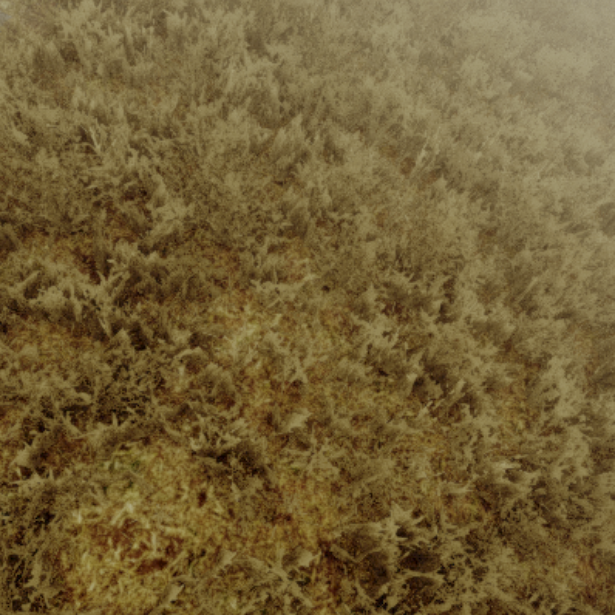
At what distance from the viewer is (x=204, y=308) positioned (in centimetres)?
345

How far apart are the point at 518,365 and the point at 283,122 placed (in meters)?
3.04

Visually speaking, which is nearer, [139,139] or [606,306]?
[139,139]

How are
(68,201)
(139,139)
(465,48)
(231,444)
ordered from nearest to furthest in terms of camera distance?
(231,444) → (68,201) → (139,139) → (465,48)

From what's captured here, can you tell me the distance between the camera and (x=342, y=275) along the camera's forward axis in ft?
12.8

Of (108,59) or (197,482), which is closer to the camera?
(197,482)

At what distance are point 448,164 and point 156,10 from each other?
9.86 feet

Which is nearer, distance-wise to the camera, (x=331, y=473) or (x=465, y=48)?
(x=331, y=473)

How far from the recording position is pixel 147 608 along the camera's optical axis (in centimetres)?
266

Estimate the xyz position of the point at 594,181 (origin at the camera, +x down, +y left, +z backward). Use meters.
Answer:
(-1.32, -3.03, -5.05)

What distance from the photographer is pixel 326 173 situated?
375 centimetres

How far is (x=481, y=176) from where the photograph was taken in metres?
4.61

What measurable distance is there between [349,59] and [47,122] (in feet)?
10.5

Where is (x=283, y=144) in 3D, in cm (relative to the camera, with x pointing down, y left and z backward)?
(-138, 19, -424)

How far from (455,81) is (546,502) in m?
4.68

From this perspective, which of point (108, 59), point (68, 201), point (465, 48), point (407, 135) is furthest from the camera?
point (465, 48)

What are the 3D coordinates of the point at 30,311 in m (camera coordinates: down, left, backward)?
(0.03, 1.67, -3.13)

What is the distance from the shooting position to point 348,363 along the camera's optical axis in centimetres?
343

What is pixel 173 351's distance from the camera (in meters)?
3.17

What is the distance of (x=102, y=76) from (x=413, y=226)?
2791mm

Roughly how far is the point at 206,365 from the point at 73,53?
2.97 m

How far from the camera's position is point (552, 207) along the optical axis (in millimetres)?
4919

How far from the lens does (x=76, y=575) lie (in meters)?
2.65
